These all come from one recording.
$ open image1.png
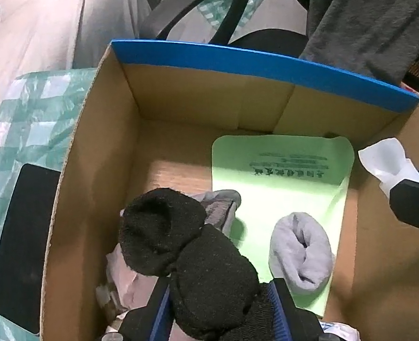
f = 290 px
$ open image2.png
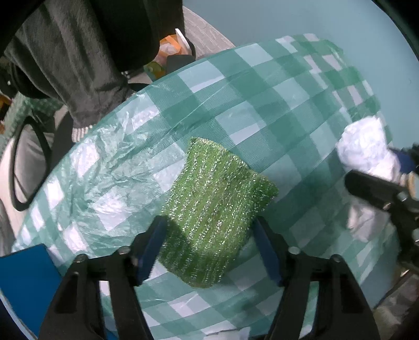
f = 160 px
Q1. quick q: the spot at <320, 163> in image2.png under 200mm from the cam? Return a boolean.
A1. True

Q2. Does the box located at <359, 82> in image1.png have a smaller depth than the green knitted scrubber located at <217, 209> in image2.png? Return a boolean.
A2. False

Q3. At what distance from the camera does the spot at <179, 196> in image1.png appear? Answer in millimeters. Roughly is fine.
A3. Around 115mm

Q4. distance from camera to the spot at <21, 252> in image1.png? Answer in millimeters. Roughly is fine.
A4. Around 232mm

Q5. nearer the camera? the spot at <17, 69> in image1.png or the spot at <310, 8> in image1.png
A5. The spot at <310, 8> in image1.png

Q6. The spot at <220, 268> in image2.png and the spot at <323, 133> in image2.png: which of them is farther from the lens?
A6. The spot at <323, 133> in image2.png

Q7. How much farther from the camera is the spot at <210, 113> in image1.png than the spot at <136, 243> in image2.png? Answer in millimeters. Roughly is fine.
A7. 174mm

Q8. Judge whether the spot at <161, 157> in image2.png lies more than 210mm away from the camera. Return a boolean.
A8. False

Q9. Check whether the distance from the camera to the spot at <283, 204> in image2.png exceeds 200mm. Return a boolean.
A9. False

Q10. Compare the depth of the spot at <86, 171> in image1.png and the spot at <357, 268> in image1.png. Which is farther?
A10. The spot at <357, 268> in image1.png

